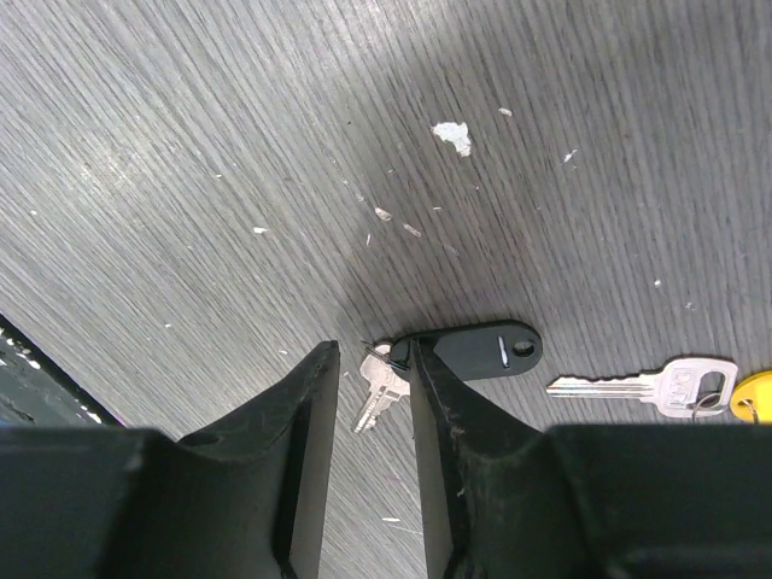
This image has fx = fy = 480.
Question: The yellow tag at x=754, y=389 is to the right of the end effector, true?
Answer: Yes

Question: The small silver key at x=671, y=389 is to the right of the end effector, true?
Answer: Yes

